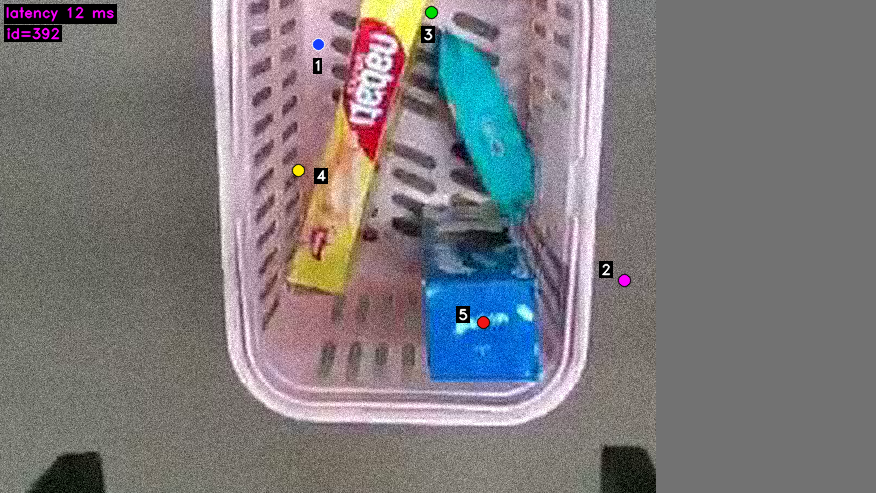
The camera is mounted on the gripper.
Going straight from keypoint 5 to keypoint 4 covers 20.2 cm.
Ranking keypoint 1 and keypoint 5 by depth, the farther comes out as keypoint 1.
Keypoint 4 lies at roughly 58.3 cm from the camera.
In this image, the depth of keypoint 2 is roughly 60.2 cm.
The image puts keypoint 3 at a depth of 55.5 cm.
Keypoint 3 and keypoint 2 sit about 24.0 cm from each other.
